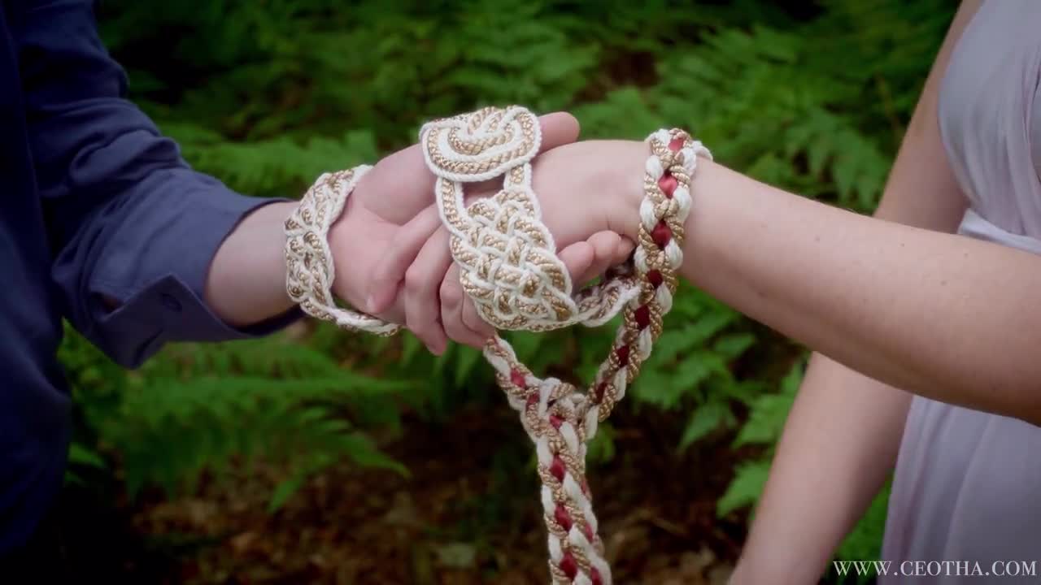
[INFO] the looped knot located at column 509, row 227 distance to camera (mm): 535
